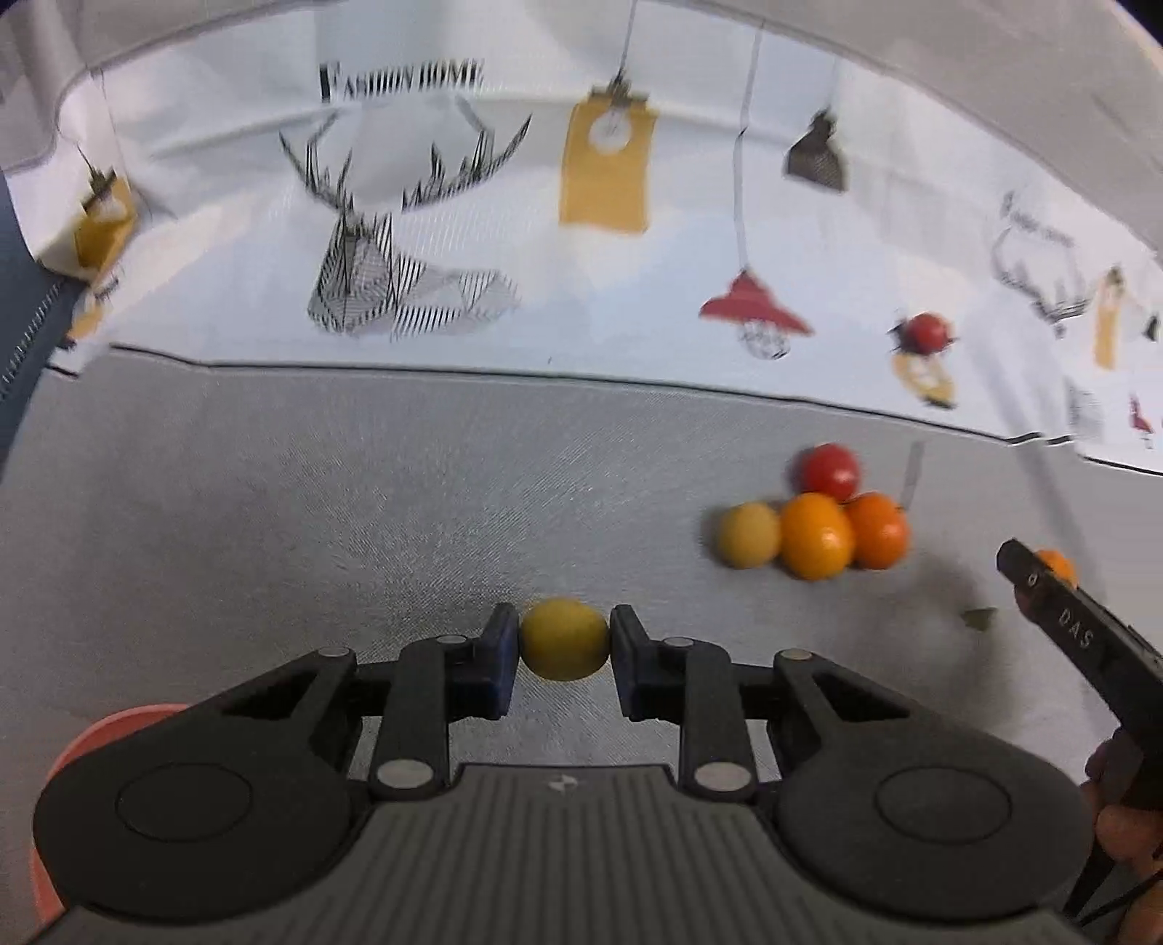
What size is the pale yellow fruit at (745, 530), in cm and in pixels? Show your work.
Physical size ≈ 2.9 cm
Edge pixels: (743, 503), (750, 568)
Size in pixels = √((750 - 743)² + (568 - 503)²) = 65 px
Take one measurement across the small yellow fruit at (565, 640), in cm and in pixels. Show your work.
Physical size ≈ 2.1 cm
Edge pixels: (565, 597), (565, 681)
Size in pixels = 681 - 597 = 84 px
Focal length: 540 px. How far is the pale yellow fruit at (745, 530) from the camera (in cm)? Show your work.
Depth = focal length × physical size / size in pixels = 540 × 2.9 / 65 = 24.1 cm
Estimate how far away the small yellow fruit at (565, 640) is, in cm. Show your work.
Depth = focal length × physical size / size in pixels = 540 × 2.1 / 84 = 13.5 cm
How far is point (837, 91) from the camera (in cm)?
29.3
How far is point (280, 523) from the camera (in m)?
0.218
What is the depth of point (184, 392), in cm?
23.9
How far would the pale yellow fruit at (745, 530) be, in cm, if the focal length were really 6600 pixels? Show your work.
Depth = focal length × physical size / size in pixels = 6600 × 2.9 / 65 = 294.5 cm
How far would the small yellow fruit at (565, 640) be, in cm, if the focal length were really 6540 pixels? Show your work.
Depth = focal length × physical size / size in pixels = 6540 × 2.1 / 84 = 163.5 cm
